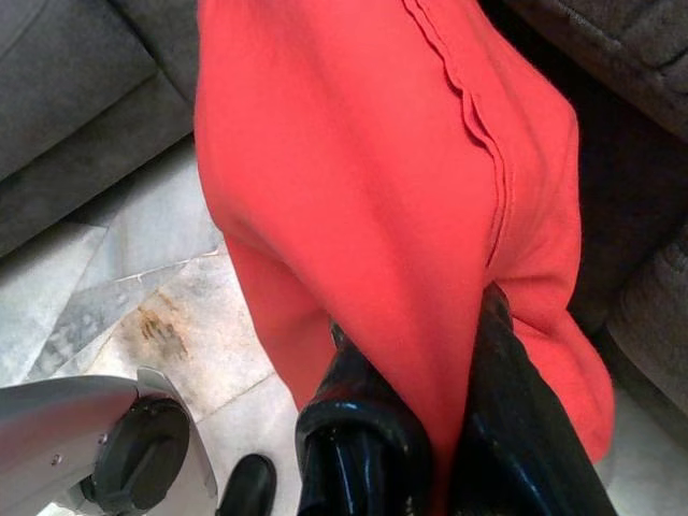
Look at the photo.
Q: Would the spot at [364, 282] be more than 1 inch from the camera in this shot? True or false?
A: true
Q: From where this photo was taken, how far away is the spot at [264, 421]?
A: The depth is 24.6 inches.
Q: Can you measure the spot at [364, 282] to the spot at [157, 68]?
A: Roughly 29.6 inches in a straight line.
